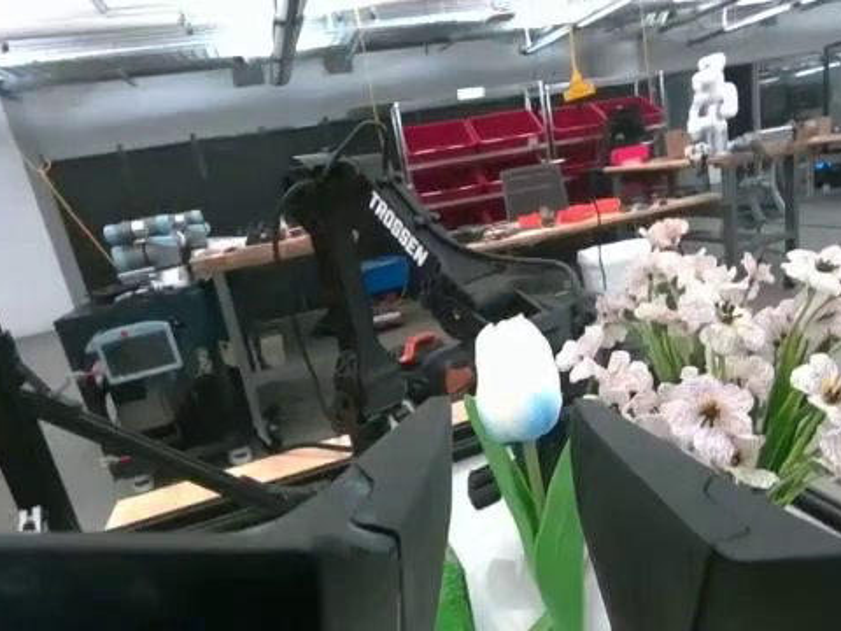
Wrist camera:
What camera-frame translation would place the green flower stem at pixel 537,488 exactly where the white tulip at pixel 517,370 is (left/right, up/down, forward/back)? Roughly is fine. left: 1 centimetre; up: 5 centimetres; back: 1 centimetre
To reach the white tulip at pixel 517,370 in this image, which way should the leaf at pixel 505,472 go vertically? up
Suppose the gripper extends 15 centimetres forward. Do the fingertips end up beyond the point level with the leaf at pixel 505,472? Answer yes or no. yes
